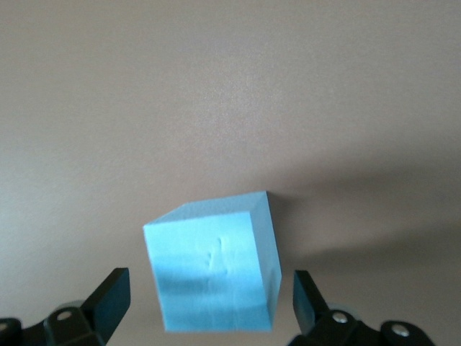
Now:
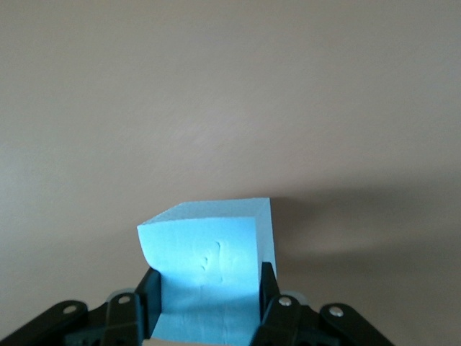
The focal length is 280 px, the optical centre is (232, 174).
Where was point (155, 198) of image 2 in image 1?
[200, 145]
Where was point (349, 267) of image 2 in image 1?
[449, 194]
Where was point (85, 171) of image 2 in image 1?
[121, 127]
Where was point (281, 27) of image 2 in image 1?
out of view
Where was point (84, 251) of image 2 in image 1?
[132, 214]
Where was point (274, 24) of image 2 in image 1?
out of view
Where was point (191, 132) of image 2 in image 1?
[230, 62]
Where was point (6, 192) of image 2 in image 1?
[48, 163]
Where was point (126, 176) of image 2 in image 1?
[165, 126]
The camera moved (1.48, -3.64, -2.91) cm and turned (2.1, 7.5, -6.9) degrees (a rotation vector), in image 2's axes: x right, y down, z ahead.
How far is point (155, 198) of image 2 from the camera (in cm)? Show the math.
In image 1: (200, 145)
Lens distortion: small
Without the rotation = (200, 145) rotated by (-2.1, -7.5, 6.9) degrees = (166, 149)
Disparity in y = 149 − 198 = -49 px
Pixels from centre = 149 − 174 = -25 px
Depth = (focal length × move down − pixels from centre × move ahead) / disparity = (280 × (-3.64) − (-25) × (-2.91)) / (-49) = (-1019.2 − 72.75) / (-49) = -1091.95 / (-49) = 22.3 cm
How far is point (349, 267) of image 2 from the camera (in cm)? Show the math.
In image 1: (449, 194)
Lens distortion: small
Without the rotation = (449, 194) rotated by (-2.1, -7.5, 6.9) degrees = (392, 224)
Disparity in x = 392 − 349 = 43 px
Pixels from centre = 392 − 232 = 160 px
Depth = (focal length × move right − pixels from centre × move ahead) / disparity = (280 × 1.48 − 160 × (-2.91)) / 43 = (414.4 − (-465.6)) / 43 = 880 / 43 = 20.5 cm
